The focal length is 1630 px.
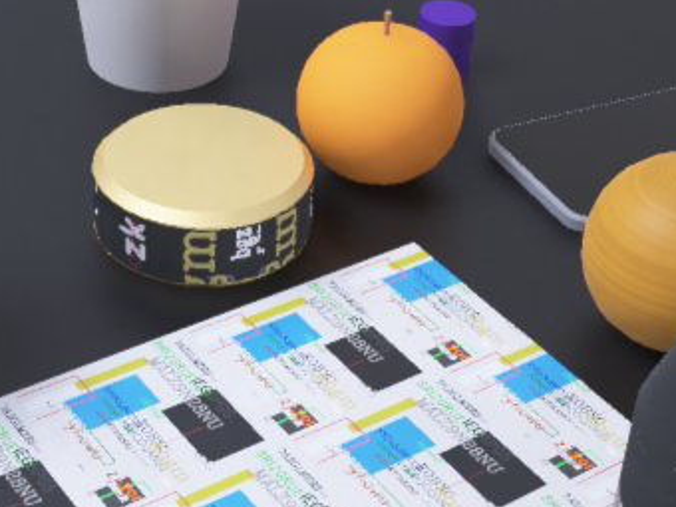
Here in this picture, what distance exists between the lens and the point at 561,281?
0.639 metres

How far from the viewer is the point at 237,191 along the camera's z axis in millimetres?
614

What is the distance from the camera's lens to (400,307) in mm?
619

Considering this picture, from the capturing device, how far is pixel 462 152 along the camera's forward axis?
71.2cm

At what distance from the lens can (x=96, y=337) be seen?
59.5cm

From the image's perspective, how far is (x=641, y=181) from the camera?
1.905 ft

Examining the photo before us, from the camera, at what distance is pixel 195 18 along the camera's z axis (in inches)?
28.18
